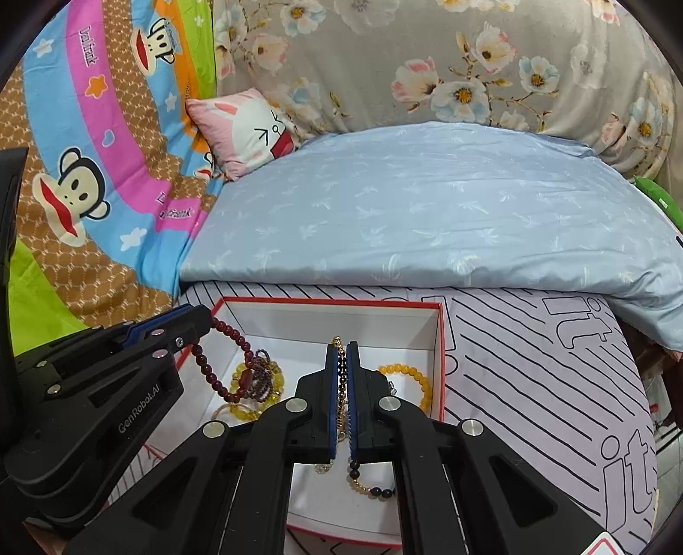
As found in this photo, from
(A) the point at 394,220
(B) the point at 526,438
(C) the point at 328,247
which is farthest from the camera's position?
(A) the point at 394,220

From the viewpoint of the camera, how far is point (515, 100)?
64.6 cm

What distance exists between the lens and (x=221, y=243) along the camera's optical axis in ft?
1.435

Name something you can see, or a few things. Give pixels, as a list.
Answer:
- gold chain (340,385)

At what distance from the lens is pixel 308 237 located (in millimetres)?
389

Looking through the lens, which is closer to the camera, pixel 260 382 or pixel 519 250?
pixel 260 382

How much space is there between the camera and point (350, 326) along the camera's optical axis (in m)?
0.249

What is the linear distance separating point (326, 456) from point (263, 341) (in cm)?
24.9

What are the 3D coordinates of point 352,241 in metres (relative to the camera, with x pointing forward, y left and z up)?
(0.361, -0.015, 0.050)

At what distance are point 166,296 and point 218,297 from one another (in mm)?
117

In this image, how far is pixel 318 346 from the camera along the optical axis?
10.87 inches

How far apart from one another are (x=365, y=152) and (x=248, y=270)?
0.546 metres

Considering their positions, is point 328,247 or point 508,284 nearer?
point 508,284

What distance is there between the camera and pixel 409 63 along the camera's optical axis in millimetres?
675

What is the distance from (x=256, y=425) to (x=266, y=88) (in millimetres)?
1157

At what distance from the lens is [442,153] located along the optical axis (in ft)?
2.071

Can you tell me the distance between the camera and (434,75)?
688 mm

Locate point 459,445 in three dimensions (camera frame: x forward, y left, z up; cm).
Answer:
(5.9, -3.4, -4.7)
